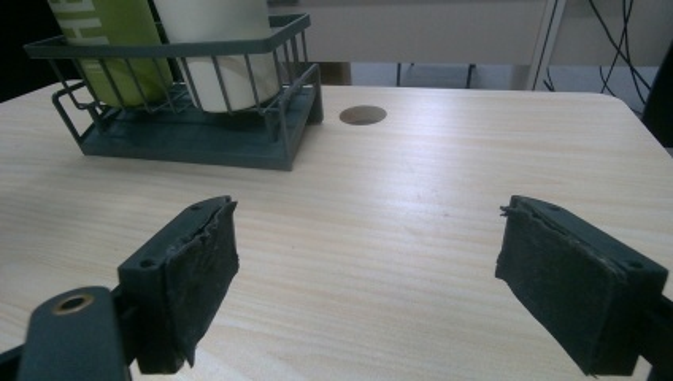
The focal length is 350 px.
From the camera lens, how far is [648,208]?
22.2cm

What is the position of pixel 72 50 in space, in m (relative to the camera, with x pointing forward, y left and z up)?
(0.278, 0.214, 0.115)

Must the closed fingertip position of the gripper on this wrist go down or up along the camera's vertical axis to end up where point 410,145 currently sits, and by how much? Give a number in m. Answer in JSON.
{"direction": "up", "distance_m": 0.050}

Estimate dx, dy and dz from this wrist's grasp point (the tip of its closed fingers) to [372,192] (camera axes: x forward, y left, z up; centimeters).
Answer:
(14.6, -1.9, 0.7)

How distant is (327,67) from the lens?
79.48 inches

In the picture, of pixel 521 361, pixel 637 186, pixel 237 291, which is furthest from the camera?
pixel 637 186

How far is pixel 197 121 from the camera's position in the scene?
32.8 cm

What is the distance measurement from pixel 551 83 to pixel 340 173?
5.461 feet

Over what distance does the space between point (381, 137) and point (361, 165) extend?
0.174 ft

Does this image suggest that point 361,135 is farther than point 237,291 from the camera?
Yes

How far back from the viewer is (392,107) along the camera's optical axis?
0.384 meters

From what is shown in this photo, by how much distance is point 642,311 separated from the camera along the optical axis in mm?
63

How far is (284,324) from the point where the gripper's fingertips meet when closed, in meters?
0.092

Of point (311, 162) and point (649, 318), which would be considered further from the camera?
point (311, 162)

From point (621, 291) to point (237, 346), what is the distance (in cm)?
15.5

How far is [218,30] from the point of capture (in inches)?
9.69

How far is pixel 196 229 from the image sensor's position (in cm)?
7.7

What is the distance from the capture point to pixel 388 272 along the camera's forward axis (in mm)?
196

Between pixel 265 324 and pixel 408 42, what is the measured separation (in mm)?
1524

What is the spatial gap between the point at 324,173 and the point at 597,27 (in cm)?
149.0

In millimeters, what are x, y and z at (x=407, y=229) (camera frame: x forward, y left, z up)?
(223, -47, -24)

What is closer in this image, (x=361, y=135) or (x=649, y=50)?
(x=361, y=135)

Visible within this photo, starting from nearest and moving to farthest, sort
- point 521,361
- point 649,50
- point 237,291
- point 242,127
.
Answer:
point 521,361 → point 237,291 → point 242,127 → point 649,50

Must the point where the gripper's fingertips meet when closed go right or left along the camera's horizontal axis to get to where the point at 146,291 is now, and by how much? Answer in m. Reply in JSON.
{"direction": "left", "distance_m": 0.044}

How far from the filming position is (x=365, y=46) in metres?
1.549

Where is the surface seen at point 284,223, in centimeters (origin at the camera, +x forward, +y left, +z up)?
(23.8, 3.5, -2.2)

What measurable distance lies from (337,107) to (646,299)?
1.173 feet
